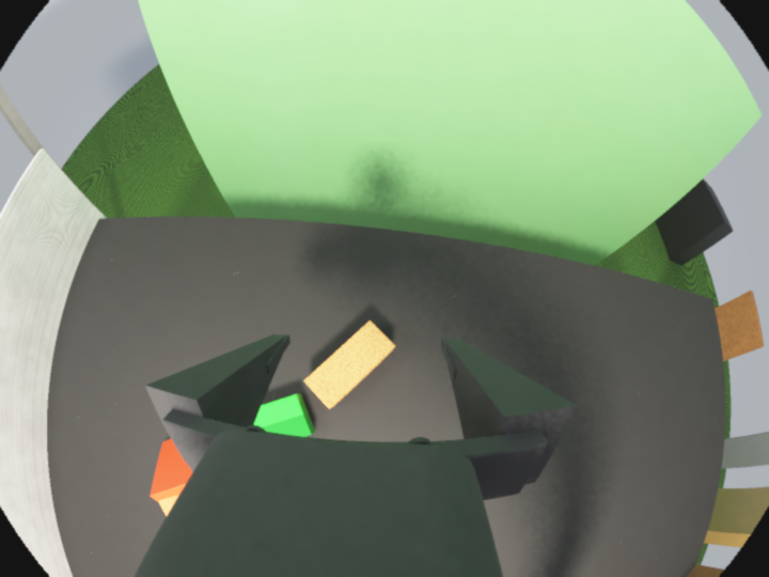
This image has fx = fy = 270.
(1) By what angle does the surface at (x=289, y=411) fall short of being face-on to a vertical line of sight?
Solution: ~0°
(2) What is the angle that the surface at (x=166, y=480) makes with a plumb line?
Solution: ~41°
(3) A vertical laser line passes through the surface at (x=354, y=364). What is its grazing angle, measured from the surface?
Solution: ~90°
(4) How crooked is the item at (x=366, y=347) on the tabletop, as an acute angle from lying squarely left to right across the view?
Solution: ~45°
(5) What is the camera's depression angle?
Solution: ~67°
